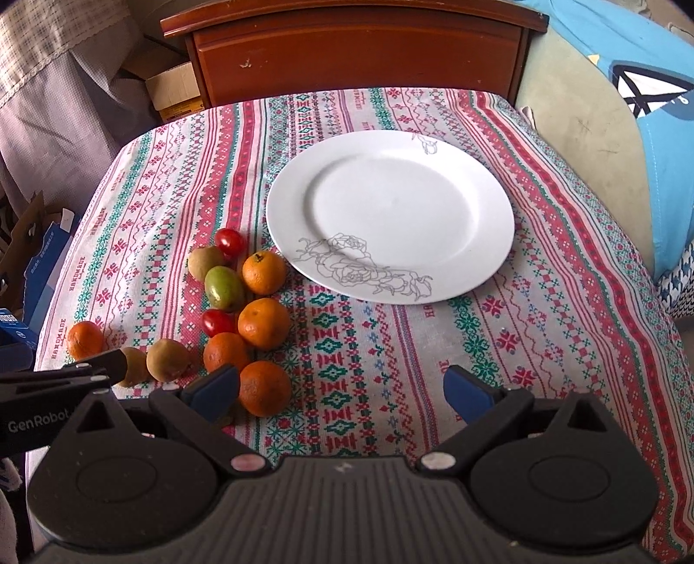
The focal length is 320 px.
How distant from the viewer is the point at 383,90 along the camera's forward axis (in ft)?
1.178

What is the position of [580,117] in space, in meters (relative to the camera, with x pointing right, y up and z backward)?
(0.279, 0.205, -0.260)

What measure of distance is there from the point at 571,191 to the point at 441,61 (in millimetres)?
237

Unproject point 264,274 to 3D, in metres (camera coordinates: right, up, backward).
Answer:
(-0.051, 0.012, -0.208)

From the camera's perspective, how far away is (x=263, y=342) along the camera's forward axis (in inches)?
7.31

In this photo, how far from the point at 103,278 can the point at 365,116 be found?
1.097 ft

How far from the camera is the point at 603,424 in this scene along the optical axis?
56 mm

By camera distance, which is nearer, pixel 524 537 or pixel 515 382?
pixel 524 537

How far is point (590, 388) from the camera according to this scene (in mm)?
166

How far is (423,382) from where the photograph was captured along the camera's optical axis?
0.602 ft

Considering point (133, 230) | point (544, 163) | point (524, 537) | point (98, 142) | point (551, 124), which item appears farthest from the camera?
point (98, 142)

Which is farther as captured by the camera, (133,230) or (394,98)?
(394,98)

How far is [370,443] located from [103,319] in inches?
9.06

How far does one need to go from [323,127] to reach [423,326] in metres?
0.252

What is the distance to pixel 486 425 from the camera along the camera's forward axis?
0.067 m

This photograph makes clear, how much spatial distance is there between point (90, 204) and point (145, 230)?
0.452 ft

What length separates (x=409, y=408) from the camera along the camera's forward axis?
0.570ft

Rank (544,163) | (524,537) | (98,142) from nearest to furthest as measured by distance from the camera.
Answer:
1. (524,537)
2. (544,163)
3. (98,142)

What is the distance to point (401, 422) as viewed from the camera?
0.556ft

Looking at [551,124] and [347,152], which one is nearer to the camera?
[347,152]

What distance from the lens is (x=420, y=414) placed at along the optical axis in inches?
6.74

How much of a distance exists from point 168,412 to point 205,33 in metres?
0.422

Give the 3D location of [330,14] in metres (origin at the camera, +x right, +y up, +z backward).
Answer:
(-0.014, 0.325, -0.275)
